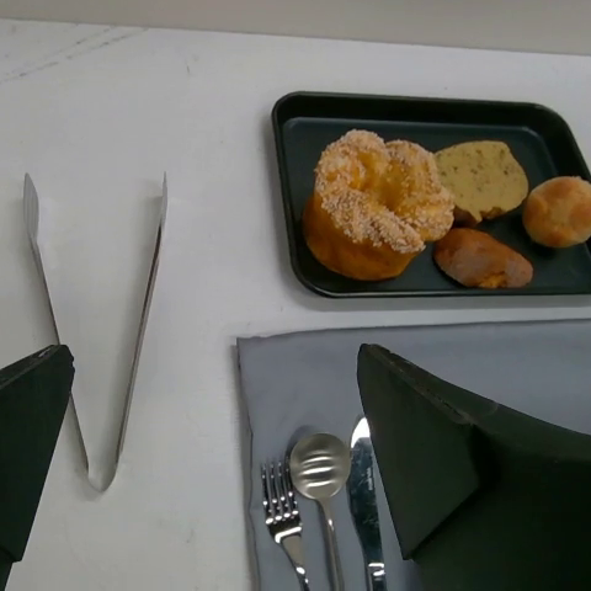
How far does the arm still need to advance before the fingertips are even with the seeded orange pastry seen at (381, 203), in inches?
9.9 inches.
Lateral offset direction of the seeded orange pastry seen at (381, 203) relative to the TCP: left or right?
Right.
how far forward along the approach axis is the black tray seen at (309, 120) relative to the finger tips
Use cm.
40.3 centimeters.
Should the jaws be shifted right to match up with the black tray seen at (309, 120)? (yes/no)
Yes.
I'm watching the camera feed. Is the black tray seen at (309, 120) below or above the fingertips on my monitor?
Above.
